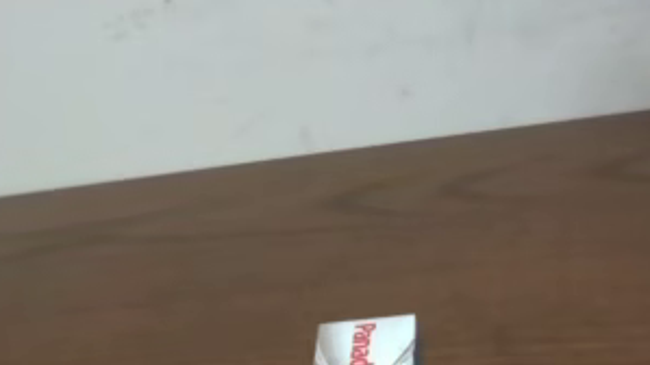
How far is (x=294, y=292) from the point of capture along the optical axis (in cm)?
43.6

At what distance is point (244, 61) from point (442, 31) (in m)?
0.161

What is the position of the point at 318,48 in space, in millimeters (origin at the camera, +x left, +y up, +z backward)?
(5, 107, -587)

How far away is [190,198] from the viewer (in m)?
0.582

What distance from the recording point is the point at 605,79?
588 millimetres

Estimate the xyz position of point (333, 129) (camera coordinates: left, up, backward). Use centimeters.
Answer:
(-0.8, 4.4, -61.4)

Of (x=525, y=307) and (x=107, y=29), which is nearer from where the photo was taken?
(x=525, y=307)

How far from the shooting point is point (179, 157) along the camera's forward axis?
0.629m

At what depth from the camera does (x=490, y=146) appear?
58.3 cm

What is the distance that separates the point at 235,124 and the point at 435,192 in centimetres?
19.1

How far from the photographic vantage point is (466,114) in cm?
60.5

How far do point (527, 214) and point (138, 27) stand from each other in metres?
0.338

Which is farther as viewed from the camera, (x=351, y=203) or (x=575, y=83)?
(x=575, y=83)

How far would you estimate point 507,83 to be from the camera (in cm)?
59.2

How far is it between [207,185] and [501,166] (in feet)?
0.789

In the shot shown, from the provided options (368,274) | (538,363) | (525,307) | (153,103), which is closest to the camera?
(538,363)

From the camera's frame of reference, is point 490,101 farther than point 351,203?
Yes

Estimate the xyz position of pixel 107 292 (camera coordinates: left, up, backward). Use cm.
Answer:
(14.5, -7.4, -47.0)

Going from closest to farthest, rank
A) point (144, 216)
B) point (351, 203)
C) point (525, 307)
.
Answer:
point (525, 307)
point (351, 203)
point (144, 216)

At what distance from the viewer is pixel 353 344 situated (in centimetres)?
33.1

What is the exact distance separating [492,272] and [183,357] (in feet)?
0.619

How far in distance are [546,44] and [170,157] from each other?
33.0cm

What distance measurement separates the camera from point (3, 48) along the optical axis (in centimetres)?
59.4
